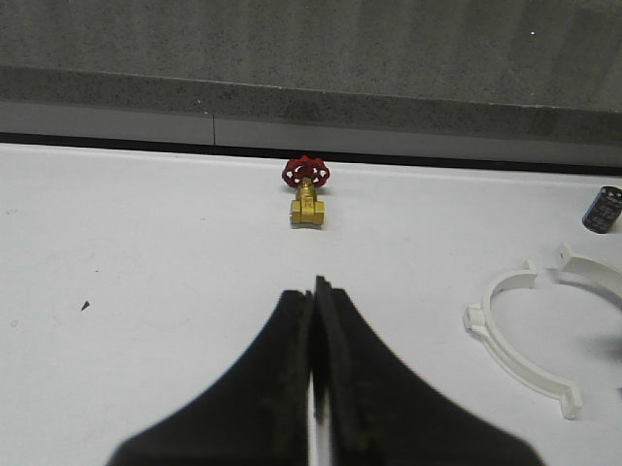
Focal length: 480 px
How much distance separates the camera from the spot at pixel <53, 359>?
356 millimeters

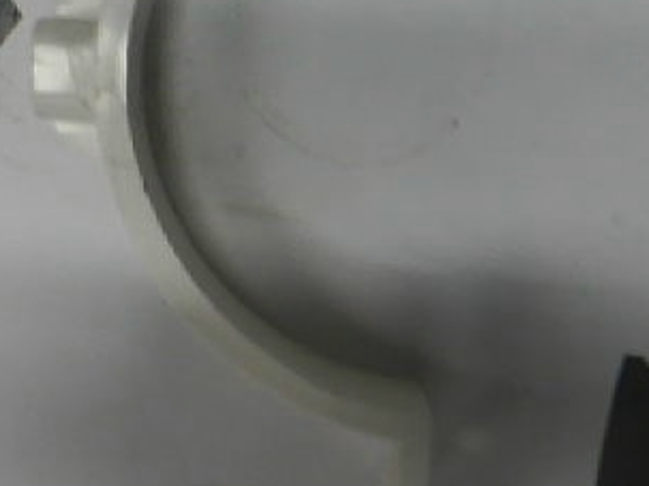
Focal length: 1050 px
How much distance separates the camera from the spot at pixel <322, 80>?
194 millimeters

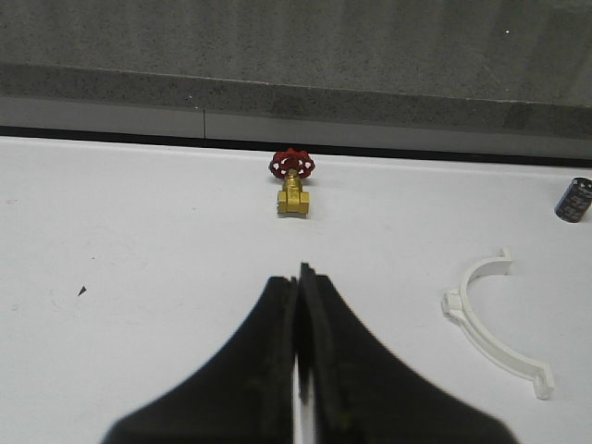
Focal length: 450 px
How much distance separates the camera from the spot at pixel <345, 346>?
82 millimeters

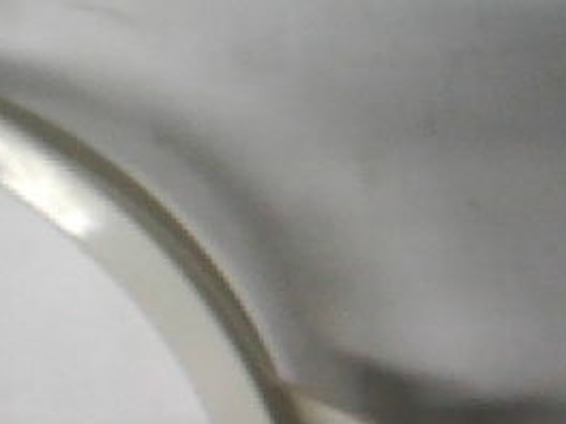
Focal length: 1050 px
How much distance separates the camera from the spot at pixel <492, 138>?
135 millimeters

